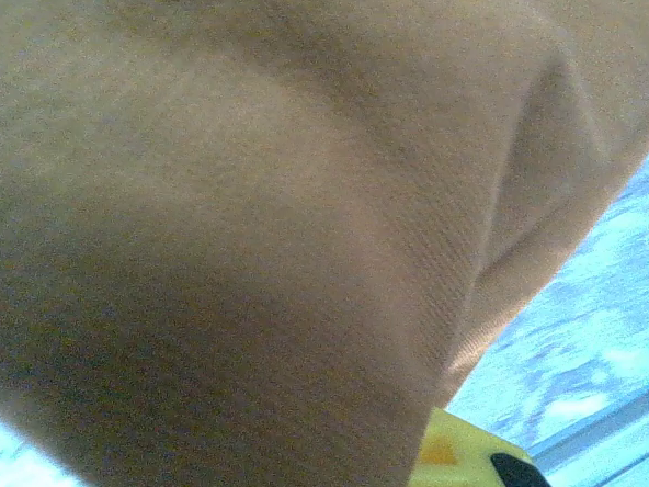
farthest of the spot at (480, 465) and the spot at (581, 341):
The spot at (581, 341)
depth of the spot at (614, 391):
17.3 cm
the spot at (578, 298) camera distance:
16.7 cm
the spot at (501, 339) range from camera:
15.8 cm
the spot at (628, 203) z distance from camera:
17.4 cm
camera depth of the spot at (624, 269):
17.4 cm
